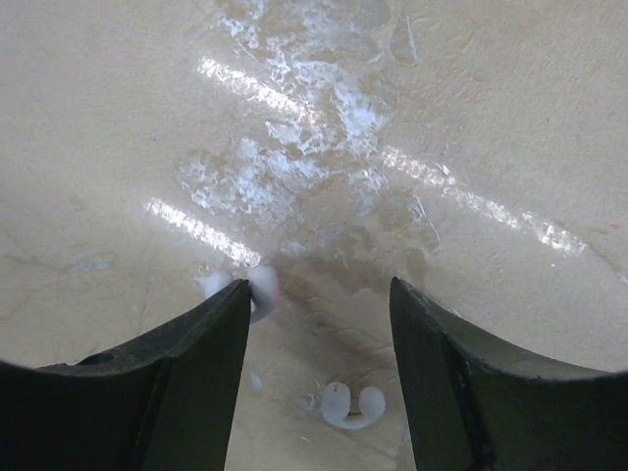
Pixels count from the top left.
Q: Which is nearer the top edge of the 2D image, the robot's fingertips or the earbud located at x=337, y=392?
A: The robot's fingertips
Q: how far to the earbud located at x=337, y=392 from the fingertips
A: Roughly 5 centimeters
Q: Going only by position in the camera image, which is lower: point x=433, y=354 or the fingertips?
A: Point x=433, y=354
